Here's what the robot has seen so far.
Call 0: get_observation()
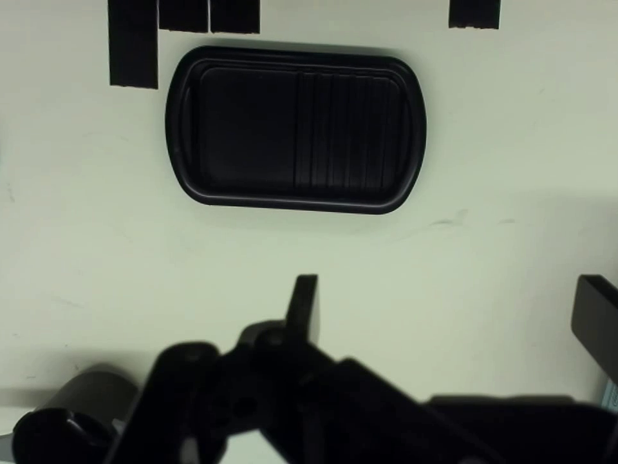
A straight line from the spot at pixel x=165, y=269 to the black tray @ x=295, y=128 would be 21.5 centimeters long.
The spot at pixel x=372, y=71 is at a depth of 45.8 centimeters.
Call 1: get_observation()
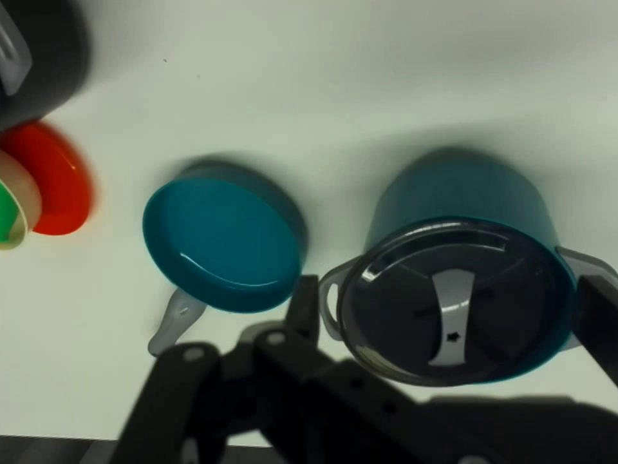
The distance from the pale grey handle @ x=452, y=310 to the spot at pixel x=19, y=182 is 29.2 centimeters.
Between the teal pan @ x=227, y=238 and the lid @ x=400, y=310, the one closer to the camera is the lid.
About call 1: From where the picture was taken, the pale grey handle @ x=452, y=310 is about 21.5 centimeters away.
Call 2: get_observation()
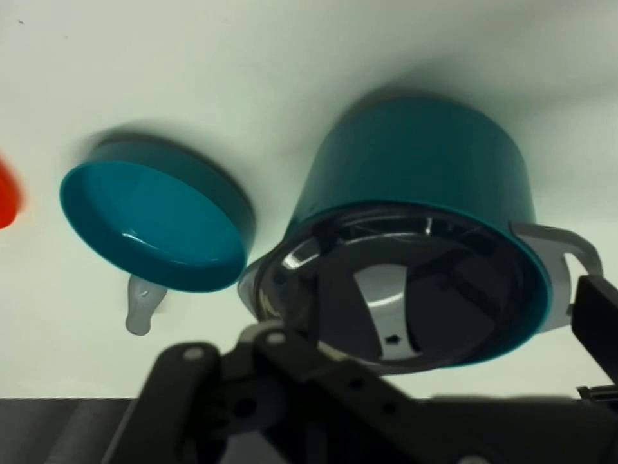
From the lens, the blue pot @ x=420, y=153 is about 17.5 centimeters away.
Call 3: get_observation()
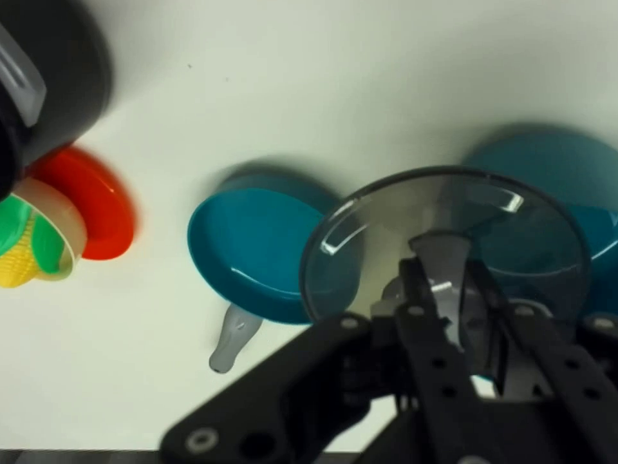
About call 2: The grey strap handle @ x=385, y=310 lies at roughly 17.5 centimeters from the camera.
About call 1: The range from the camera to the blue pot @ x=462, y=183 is 23.3 centimeters.
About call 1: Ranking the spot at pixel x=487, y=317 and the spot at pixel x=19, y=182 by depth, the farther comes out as the spot at pixel x=19, y=182.
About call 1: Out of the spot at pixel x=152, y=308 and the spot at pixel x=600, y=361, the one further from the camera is the spot at pixel x=152, y=308.
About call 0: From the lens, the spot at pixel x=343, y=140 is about 49.0 centimeters away.
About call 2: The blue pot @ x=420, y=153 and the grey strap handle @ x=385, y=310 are 6.0 centimeters apart.
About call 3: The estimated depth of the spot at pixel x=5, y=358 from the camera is 53.7 centimeters.
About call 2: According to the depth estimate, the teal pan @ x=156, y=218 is 32.1 centimeters from the camera.
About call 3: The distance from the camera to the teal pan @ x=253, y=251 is 33.3 centimeters.
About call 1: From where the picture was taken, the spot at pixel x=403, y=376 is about 26.1 centimeters away.
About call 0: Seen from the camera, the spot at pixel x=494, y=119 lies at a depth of 47.4 centimeters.
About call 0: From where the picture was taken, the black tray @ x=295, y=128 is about 49.4 centimeters away.
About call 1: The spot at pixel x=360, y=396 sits 8.8 centimeters from the camera.
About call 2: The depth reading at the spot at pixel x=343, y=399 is 8.7 centimeters.
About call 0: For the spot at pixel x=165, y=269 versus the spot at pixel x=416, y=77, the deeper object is the spot at pixel x=165, y=269.
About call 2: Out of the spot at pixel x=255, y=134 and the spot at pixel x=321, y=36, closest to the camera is the spot at pixel x=321, y=36.
